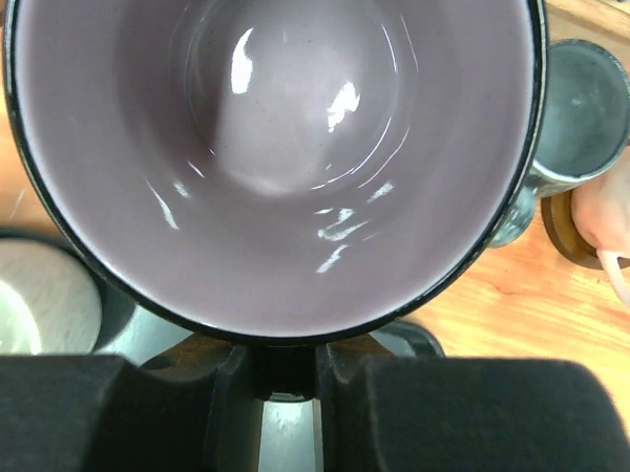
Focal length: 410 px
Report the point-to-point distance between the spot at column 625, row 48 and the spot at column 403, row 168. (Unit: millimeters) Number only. 291
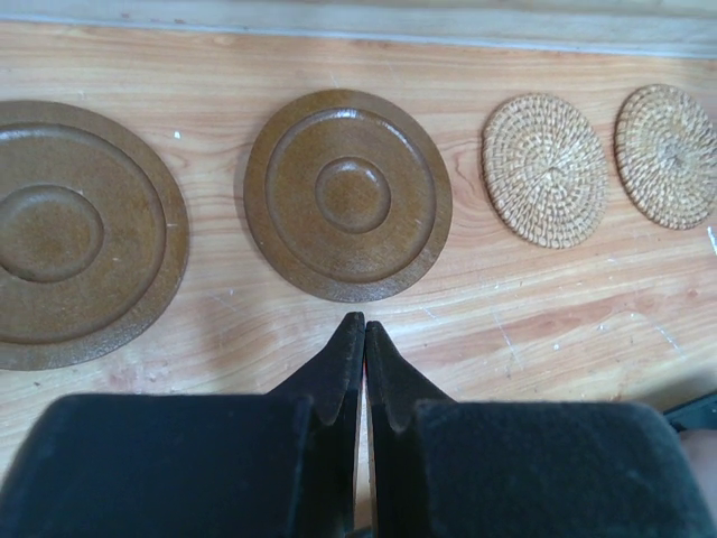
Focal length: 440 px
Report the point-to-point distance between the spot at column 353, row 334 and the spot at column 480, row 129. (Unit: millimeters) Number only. 190
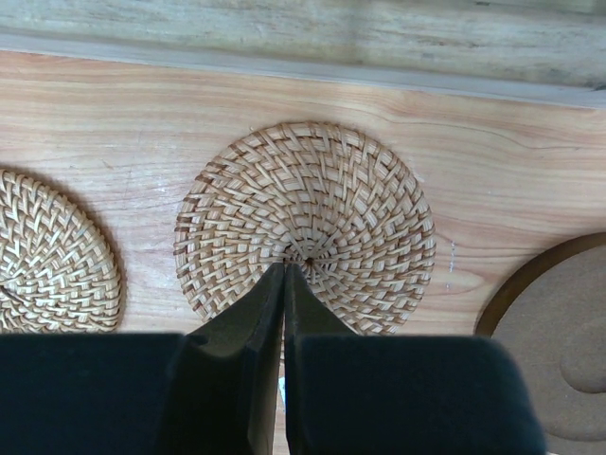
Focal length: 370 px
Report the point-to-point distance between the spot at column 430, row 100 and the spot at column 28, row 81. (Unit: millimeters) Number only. 151
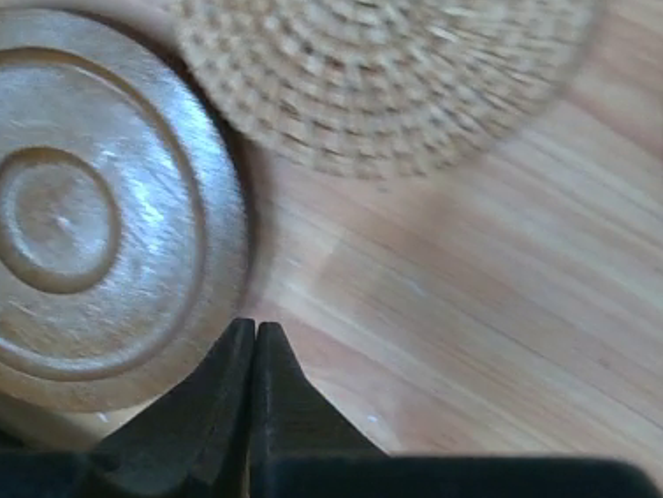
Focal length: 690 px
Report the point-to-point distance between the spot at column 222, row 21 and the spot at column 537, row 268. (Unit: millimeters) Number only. 95
